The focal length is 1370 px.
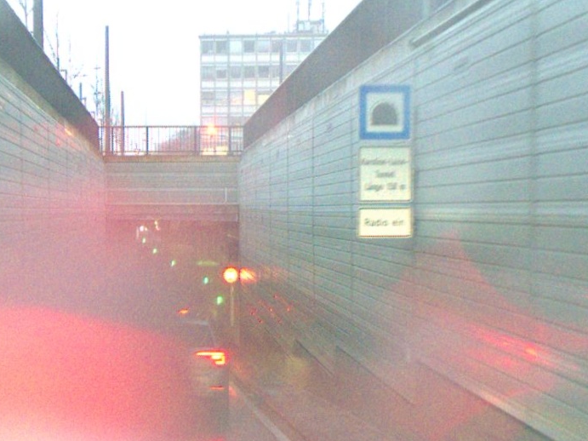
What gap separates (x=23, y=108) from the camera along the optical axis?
64.5ft

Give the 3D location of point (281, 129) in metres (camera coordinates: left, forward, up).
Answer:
(0.15, 15.19, 0.94)

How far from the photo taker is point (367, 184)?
598 inches

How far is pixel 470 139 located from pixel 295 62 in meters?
2.87

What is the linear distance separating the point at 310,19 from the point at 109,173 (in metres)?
35.4

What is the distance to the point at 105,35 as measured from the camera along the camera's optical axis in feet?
49.2

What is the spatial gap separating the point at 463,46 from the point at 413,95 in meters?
0.72

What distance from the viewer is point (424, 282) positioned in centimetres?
1517

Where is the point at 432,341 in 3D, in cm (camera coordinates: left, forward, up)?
(-151, 1508, -126)

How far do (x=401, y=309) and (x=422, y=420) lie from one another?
6.66 ft

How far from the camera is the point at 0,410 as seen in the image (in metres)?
16.5

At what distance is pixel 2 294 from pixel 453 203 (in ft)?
18.8

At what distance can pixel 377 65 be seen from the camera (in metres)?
18.8

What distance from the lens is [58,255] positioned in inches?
1039

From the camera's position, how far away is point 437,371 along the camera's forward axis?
49.4 ft

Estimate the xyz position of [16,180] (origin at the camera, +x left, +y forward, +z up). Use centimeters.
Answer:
(379, 1863, 53)

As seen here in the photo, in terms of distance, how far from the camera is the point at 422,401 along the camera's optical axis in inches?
592
